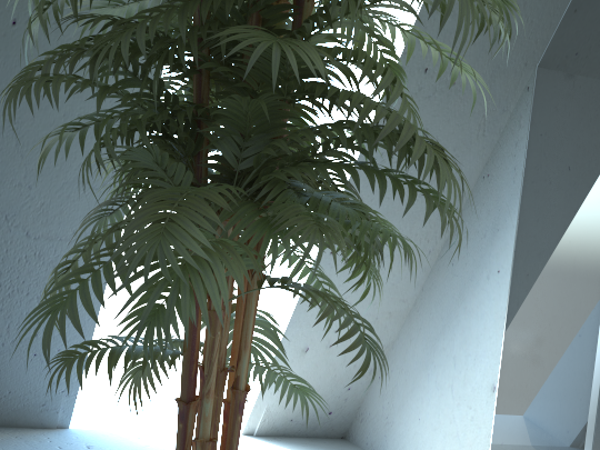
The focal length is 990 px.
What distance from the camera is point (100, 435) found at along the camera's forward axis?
136 inches

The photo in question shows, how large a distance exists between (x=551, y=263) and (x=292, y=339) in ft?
3.44

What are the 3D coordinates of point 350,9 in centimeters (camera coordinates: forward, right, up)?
(157, 8, 34)

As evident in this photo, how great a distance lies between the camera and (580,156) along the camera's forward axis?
2.76m

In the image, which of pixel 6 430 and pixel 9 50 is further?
pixel 6 430

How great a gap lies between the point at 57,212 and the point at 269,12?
1397 millimetres

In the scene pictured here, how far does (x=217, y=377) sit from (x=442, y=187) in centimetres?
61

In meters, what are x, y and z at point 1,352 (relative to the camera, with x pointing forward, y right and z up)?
(3.22, -0.98, -0.42)

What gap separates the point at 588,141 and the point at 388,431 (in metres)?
1.39

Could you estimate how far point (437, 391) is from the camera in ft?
10.9

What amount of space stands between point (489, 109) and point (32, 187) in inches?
55.0

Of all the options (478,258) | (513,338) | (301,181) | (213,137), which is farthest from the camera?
(478,258)

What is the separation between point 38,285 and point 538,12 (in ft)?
5.64

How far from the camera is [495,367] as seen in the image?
302 cm

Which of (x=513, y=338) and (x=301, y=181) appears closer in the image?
(x=301, y=181)

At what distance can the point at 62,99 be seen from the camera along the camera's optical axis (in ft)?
8.88

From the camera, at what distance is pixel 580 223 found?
2725 millimetres

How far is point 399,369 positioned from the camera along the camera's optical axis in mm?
3572

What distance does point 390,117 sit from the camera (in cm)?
144

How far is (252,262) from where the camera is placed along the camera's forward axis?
4.75 ft

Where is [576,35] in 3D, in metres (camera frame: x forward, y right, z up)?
(2.85, 0.78, 0.54)

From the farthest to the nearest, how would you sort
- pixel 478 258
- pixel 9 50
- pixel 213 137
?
pixel 478 258, pixel 9 50, pixel 213 137

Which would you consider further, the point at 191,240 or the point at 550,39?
the point at 550,39
